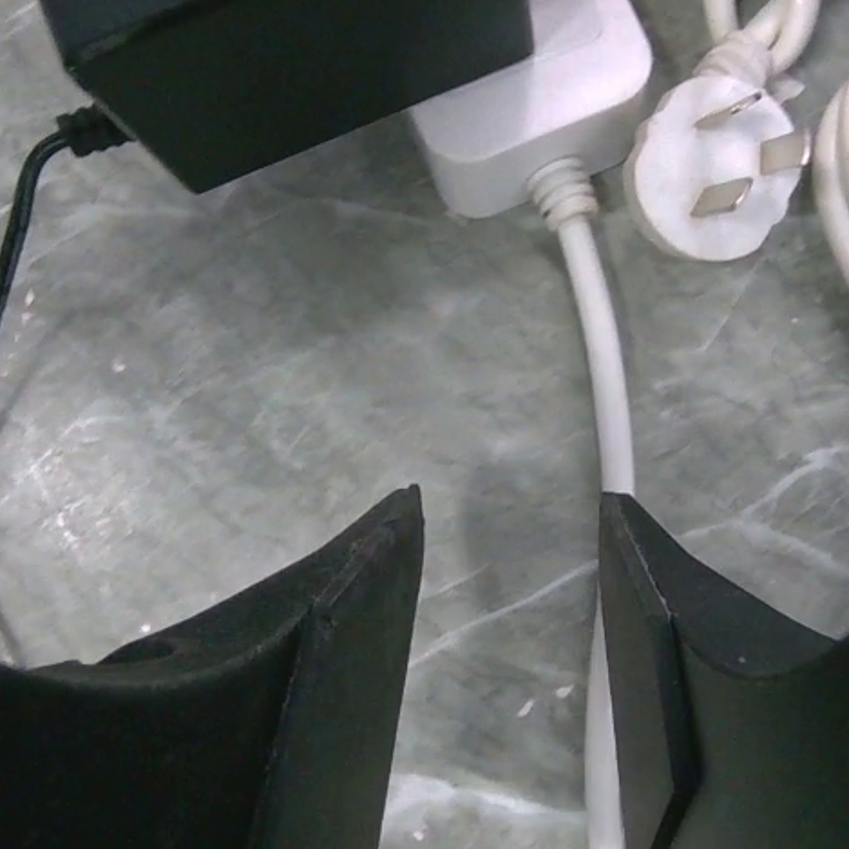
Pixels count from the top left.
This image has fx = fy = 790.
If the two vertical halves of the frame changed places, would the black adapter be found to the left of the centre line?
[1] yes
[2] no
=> [2]
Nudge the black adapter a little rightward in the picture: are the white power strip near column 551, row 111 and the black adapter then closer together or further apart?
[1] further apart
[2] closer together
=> [2]
